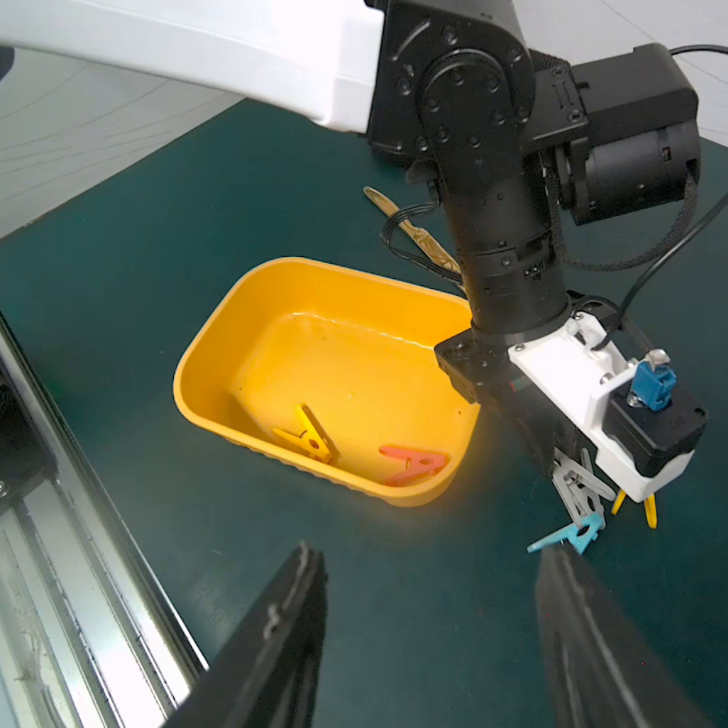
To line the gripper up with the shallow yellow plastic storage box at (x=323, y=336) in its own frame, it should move 3.8 inches to the left and 5.9 inches down.
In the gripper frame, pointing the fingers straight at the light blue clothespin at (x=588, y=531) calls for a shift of 4.8 inches to the right and 8.0 inches down.
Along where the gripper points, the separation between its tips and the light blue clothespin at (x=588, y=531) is 7.3 inches.
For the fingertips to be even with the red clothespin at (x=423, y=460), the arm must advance 9.4 inches.
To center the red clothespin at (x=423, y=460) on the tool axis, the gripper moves 0.1 inches to the right and 7.5 inches down.
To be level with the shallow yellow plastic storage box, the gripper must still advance 14.1 inches.
